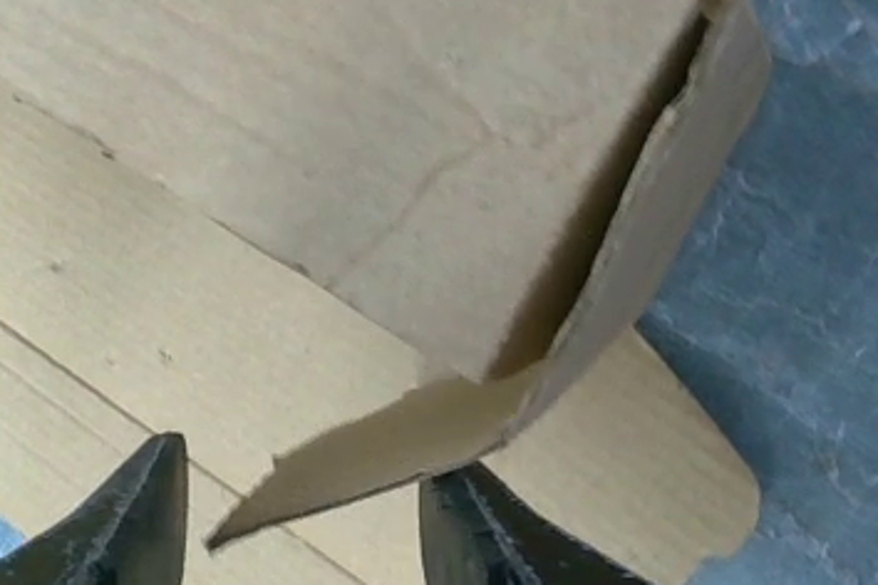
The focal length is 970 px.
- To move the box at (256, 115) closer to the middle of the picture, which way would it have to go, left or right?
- Right
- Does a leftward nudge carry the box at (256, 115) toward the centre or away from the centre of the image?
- Away from the centre
